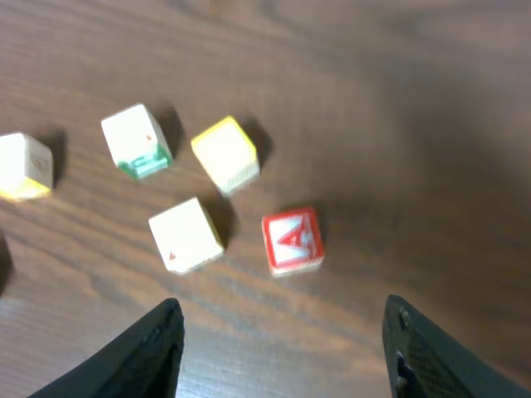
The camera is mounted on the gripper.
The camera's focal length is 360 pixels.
**To push the green-edged block located at (153, 161) toward the gripper, which side of it should your hand go on, left or right, as seen from the camera?**
left

**Nudging the green-edged block located at (153, 161) sideways with fingers on its right side in the camera's view: away from the gripper or toward the gripper?**
away from the gripper

